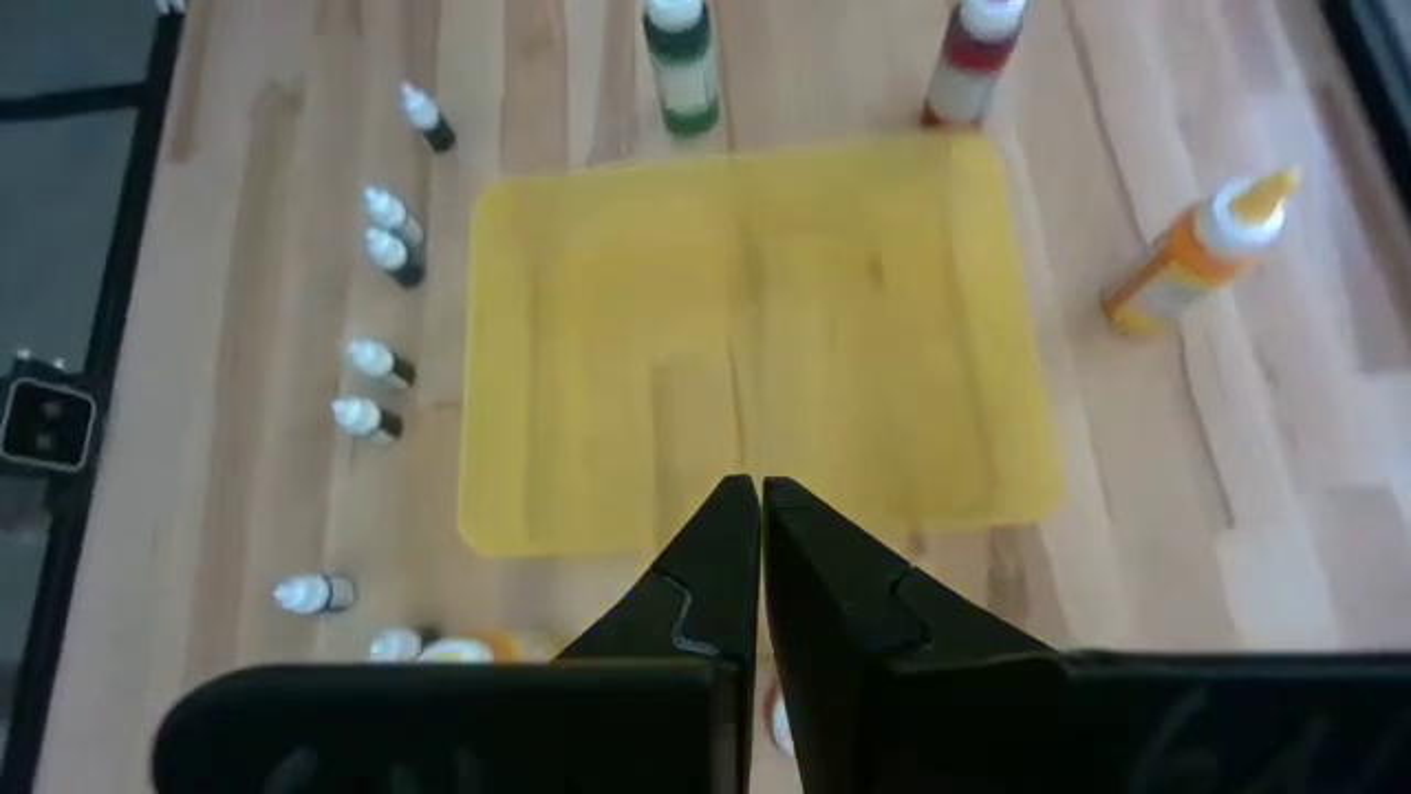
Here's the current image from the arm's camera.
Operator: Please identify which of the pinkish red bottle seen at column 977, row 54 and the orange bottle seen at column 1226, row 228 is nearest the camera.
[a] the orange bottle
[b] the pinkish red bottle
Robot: [a]
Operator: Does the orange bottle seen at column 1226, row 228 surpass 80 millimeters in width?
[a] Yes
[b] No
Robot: [b]
